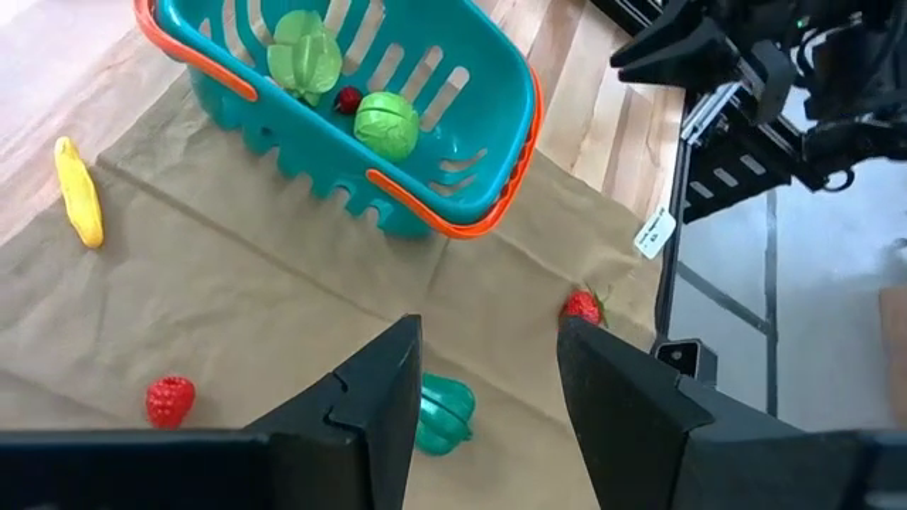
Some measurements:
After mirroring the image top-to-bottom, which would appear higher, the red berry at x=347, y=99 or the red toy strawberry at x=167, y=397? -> the red toy strawberry
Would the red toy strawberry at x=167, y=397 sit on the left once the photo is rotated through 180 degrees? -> no
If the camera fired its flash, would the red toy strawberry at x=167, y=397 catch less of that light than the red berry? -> no
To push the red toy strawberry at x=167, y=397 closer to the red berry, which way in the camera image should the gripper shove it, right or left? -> right
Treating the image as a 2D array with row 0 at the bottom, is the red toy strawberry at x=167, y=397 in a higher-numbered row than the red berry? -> no
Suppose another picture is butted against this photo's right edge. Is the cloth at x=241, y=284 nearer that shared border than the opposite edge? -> no
